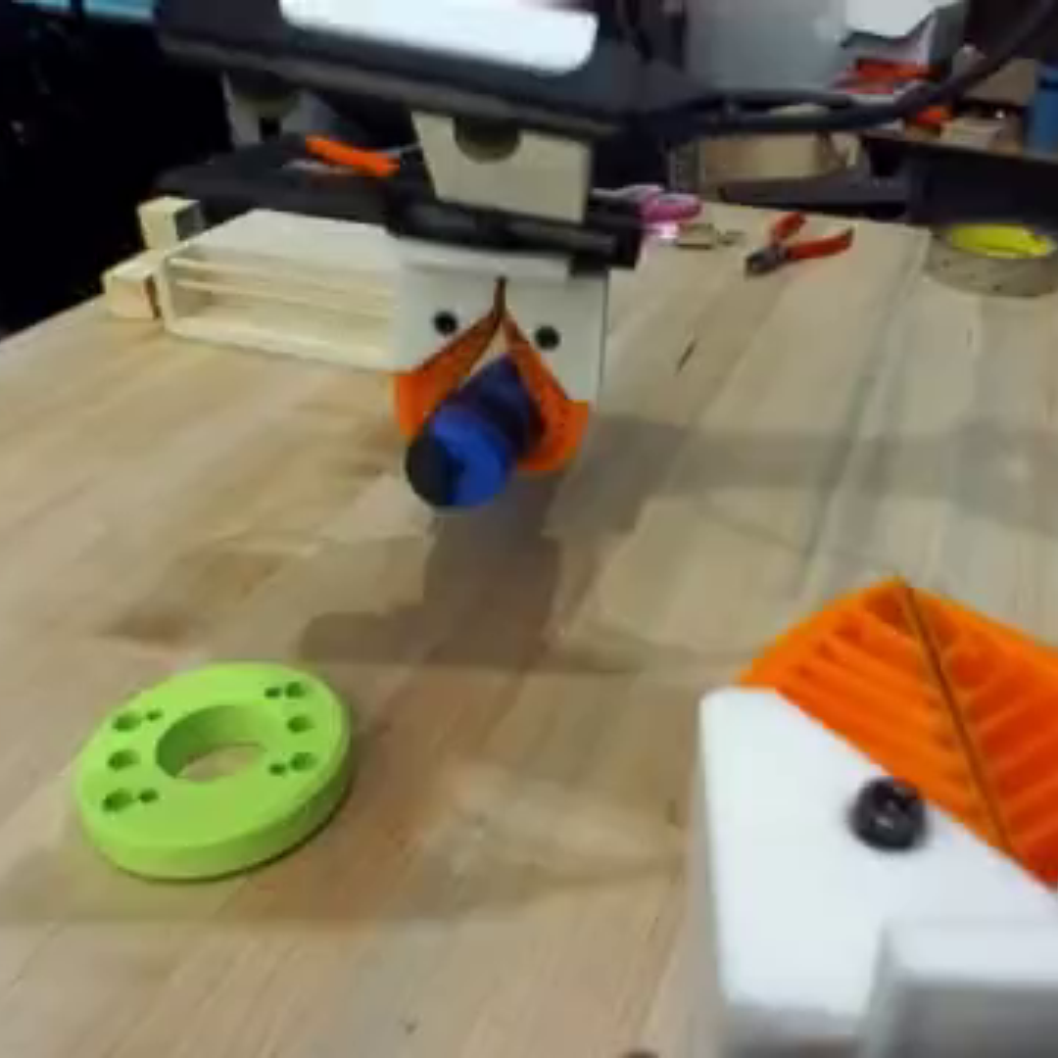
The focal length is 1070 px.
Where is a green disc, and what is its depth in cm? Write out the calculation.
Pixel: (177, 824)
Opposite edges: (74, 771), (348, 771)
Span in the image = 348 - 74 = 274 px
Real span: about 8.8 cm
Depth = focal length * real span / span in the image = 1070 * 8.8 / 274 = 34.4 cm
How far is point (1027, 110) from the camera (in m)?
1.936
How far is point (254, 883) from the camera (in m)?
0.341
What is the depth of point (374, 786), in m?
0.377
